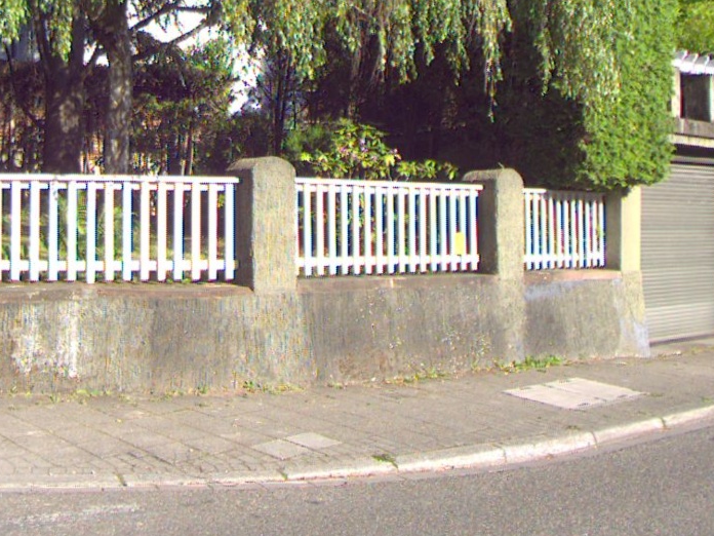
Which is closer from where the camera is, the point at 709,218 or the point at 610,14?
the point at 610,14

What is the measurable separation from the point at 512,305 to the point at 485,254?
1.84 feet

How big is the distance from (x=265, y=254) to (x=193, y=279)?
24.4 inches

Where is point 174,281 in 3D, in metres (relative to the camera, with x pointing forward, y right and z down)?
(7.84, -1.43, 0.11)

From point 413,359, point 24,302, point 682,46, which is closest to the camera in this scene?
point 24,302

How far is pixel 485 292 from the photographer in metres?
10.2

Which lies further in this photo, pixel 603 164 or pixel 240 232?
pixel 603 164

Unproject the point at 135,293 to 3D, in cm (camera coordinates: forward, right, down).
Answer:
(767, -171, 19)

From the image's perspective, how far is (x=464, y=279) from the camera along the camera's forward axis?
9.96 metres

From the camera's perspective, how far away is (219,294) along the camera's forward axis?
7963 millimetres

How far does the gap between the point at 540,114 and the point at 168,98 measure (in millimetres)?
8895

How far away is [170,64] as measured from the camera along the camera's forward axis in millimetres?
20444

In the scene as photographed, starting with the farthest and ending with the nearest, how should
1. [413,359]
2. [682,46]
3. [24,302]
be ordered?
[682,46]
[413,359]
[24,302]

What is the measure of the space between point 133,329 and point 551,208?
544 cm

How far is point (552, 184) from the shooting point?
11.4m

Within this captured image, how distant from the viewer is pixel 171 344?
778 centimetres

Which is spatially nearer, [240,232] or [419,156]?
[240,232]

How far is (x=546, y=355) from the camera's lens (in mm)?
10331

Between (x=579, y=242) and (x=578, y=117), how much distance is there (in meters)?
1.63

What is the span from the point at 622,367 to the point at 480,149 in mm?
3203

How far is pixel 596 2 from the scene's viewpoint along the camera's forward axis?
9.12 metres

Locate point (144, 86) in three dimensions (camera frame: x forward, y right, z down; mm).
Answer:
(20895, -4495, -3693)

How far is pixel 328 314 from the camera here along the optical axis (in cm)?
871
